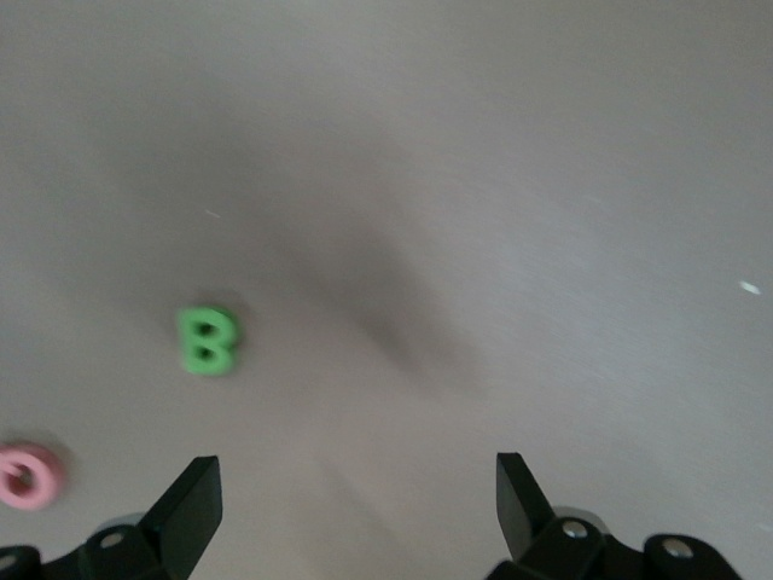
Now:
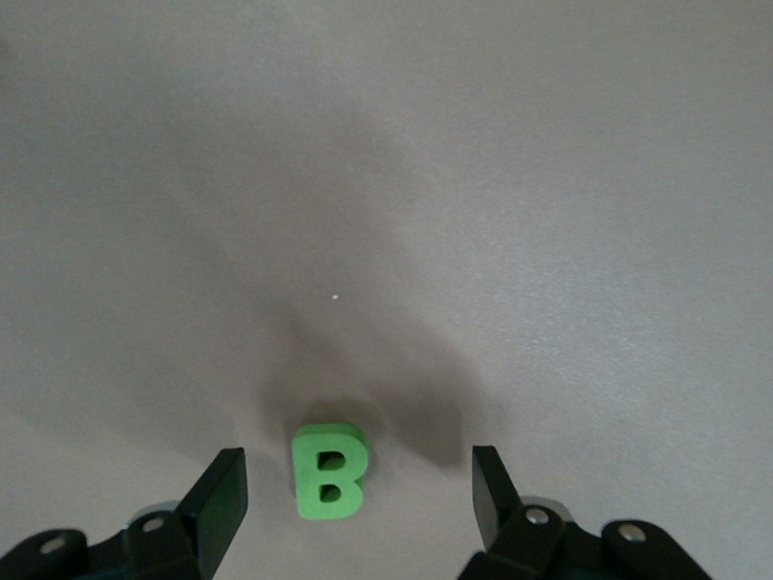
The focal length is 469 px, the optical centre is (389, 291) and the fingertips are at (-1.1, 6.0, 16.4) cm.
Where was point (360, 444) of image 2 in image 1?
[230, 321]
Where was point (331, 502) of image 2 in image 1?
[208, 361]
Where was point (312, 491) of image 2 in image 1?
[193, 351]
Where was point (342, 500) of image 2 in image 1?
[217, 361]
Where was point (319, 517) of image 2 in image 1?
[199, 372]
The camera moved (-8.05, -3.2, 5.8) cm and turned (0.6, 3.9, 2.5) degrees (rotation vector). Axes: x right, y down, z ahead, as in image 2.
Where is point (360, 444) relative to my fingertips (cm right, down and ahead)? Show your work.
In image 1: (230, 321)
Lens distortion: small
With the camera's turn undone = (230, 321) rotated by (-0.6, -3.9, -2.5) degrees = (195, 335)
Parallax in x = 195 − 360 = -165 px
Pixels from centre = 195 − 389 = -194 px
Depth = (focal length × move right − pixels from centre × move ahead) / parallax = (469 × (-8.05) − (-194) × 5.8) / (-165) = (-3775.45 − (-1125.2)) / (-165) = -2650.25 / (-165) = 16.1 cm
Right of the camera = (x − centre x) × depth / focal length = (360 − 389) × 16.1 / 469 = -1.0 cm
Down from the camera = (y − centre y) × depth / focal length = (444 − 291) × 16.1 / 469 = 5.3 cm
Offset = (right, down, depth) − fingertips = (-1.0, 5.3, 16.1) − (-1.1, 6.0, 16.4) = (0.1, -0.7, -0.3) cm
Between the fingers? yes
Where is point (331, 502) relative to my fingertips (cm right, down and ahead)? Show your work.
In image 1: (208, 361)
Lens distortion: small
With the camera's turn undone = (208, 361) rotated by (-0.6, -3.9, -2.5) degrees = (173, 377)
Parallax in x = 173 − 331 = -158 px
Pixels from centre = 173 − 389 = -216 px
Depth = (focal length × move right − pixels from centre × move ahead) / parallax = (469 × (-8.05) − (-216) × 5.8) / (-158) = (-3775.45 − (-1252.8)) / (-158) = -2522.65 / (-158) = 16.0 cm
Right of the camera = (x − centre x) × depth / focal length = (331 − 389) × 16.0 / 469 = -2.0 cm
Down from the camera = (y − centre y) × depth / focal length = (502 − 291) × 16.0 / 469 = 7.2 cm
Offset = (right, down, depth) − fingertips = (-2.0, 7.2, 16.0) − (-1.1, 6.0, 16.4) = (-0.9, 1.2, -0.4) cm
Between the fingers? maybe
